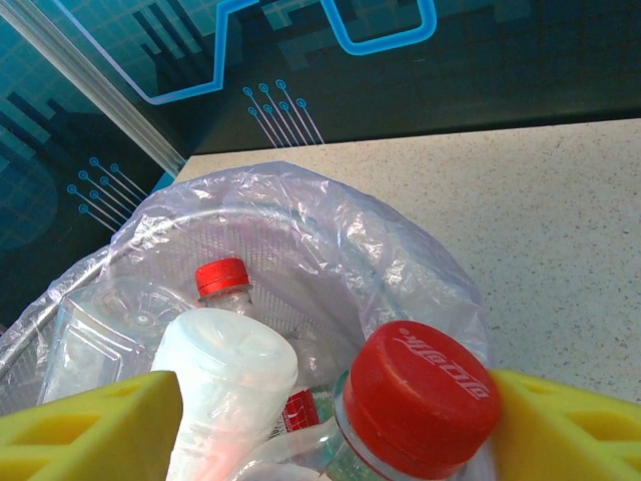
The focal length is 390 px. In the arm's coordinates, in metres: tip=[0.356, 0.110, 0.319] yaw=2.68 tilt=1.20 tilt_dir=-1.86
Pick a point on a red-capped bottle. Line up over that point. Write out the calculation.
Red-capped bottle: at (421, 396)
Going straight down, the gripper lands at: (329, 391)
Gap right in the picture ~ 0.024 m
Gap up in the picture ~ -0.007 m
Picture right, in the arm's axes = (cos(yaw), sin(yaw)) = (cos(2.68), sin(2.68)) = (-0.895, 0.445)
Picture up, in the arm's axes = (-sin(yaw), cos(yaw)) = (-0.445, -0.895)
Move = gap right * picture right + gap up * picture up = 0.024 * (-0.895, 0.445) + (-0.007) * (-0.445, -0.895) = (-0.018, 0.017) m
Target = tip + move = (0.356, 0.110) + (-0.018, 0.017) = (0.338, 0.127) m
Length of the move = sqrt((-0.018)**2 + 0.017**2) = 0.025 m
Lined up already (within 0.02 m)? 0.025 >= 0.02, so no
